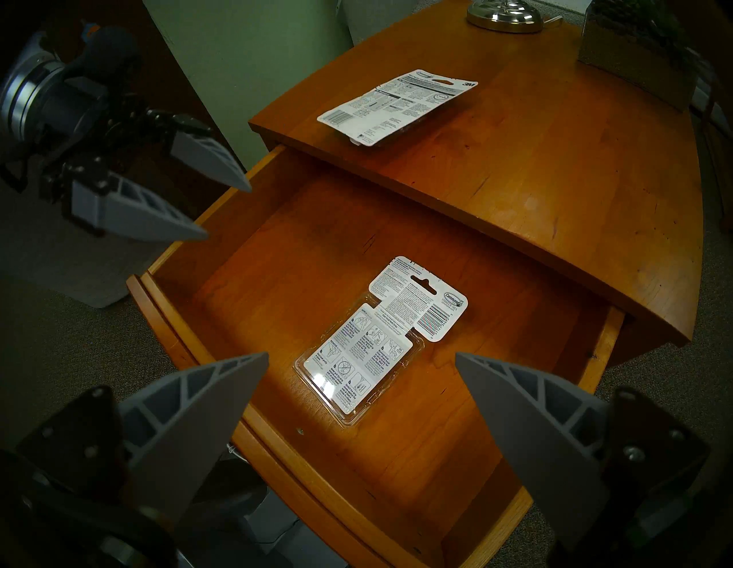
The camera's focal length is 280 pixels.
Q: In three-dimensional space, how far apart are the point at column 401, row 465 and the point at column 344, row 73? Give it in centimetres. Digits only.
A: 52.3
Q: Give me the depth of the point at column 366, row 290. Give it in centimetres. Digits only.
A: 33.9
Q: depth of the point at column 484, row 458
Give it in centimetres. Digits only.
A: 23.8
